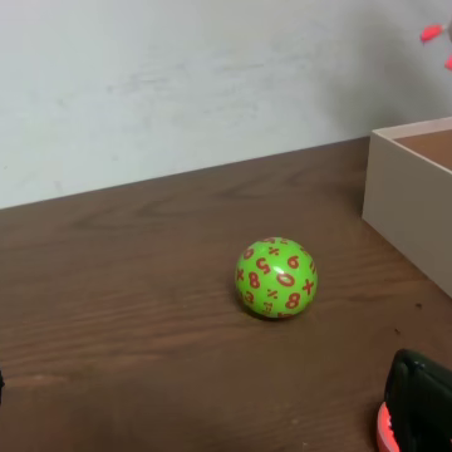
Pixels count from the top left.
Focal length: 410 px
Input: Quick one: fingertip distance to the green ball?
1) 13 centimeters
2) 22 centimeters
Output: 2) 22 centimeters
